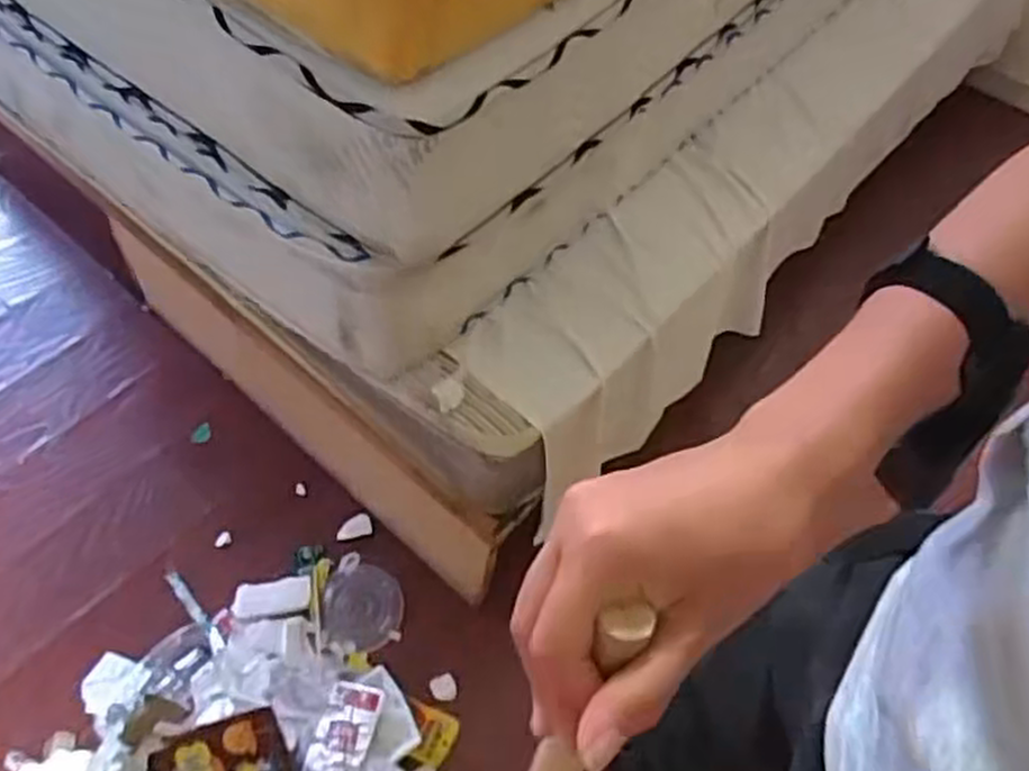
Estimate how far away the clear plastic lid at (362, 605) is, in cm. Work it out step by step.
Opposite edges: (354, 554), (353, 654)
True size ≈ 15.6 cm
Size in the image = √((354 − 353)² + (654 − 554)²) = 100 px
Focal length ≈ 850 px
Depth = focal length × true size / size in the image = 850 × 15.6 / 100 = 132.6 cm
